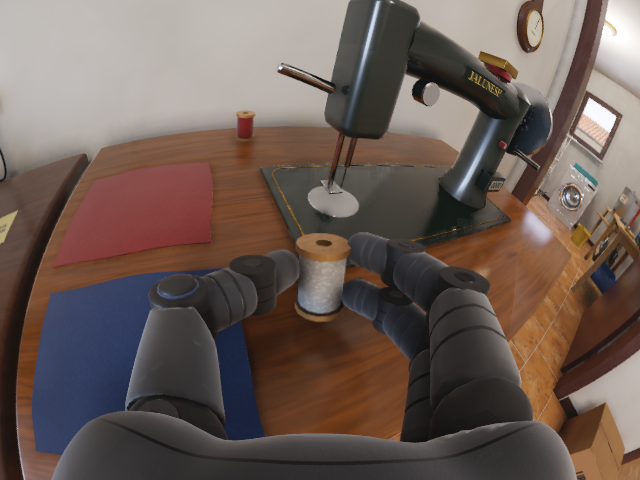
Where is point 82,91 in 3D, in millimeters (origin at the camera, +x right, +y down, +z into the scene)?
(-410, -256, 235)

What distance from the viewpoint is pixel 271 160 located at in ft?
1.120

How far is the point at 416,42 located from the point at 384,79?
45 mm

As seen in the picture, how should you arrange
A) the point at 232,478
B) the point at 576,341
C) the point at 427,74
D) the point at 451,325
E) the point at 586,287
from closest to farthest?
the point at 232,478 → the point at 451,325 → the point at 427,74 → the point at 576,341 → the point at 586,287

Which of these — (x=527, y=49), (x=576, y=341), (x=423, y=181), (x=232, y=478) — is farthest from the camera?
(x=576, y=341)

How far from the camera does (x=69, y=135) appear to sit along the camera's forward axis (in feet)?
0.878

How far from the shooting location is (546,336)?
1.089 meters

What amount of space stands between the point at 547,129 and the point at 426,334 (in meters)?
0.428

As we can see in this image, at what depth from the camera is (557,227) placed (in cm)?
246.7

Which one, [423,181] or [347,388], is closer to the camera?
[347,388]

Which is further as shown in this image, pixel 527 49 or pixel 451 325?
pixel 527 49

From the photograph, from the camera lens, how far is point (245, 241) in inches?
8.71

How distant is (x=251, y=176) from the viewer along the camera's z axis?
0.302 metres

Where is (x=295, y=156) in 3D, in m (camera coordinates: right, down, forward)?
(-0.037, -0.126, 0.363)

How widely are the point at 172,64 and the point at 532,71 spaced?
1213 mm

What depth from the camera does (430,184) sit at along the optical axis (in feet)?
1.229

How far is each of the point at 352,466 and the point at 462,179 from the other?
418 mm

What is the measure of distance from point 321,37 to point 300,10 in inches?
2.74

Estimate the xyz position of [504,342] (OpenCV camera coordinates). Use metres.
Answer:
(0.050, 0.028, 0.051)

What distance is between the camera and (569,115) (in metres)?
0.644

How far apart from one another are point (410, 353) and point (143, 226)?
25.0 cm

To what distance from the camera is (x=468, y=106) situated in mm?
621

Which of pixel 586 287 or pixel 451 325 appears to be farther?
pixel 586 287
